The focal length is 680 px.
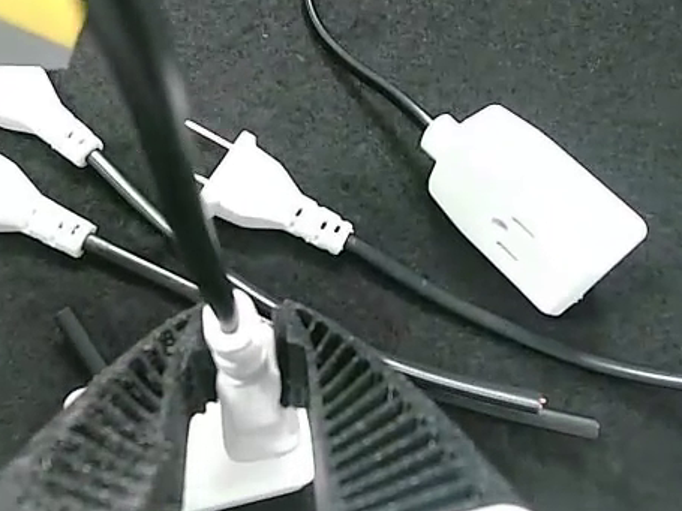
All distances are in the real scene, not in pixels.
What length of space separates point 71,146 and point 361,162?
7.7 centimetres

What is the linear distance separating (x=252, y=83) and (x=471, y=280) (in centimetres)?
8.3

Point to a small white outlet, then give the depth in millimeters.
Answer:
[237,471], 133 millimeters

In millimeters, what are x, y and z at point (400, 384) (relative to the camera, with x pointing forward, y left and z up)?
(106, -9, -20)

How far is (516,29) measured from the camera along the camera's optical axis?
214 mm

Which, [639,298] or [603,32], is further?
[603,32]

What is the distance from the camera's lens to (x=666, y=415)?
0.565ft

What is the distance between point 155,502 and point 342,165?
119 millimetres

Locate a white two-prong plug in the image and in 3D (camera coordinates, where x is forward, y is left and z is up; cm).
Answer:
(248, 372), at (11.8, 1.6, -2.0)

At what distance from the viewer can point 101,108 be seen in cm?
18.4

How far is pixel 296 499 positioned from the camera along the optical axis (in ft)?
0.503

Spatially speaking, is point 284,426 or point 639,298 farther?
point 639,298

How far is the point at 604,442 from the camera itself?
16.8 centimetres

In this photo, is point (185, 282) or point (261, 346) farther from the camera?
point (185, 282)

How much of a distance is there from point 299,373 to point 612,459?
0.089m

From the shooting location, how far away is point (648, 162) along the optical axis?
20.0 cm

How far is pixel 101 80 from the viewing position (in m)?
0.188

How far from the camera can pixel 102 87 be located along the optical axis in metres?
0.187

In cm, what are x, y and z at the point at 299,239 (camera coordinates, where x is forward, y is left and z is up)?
(17.7, 1.1, 0.4)
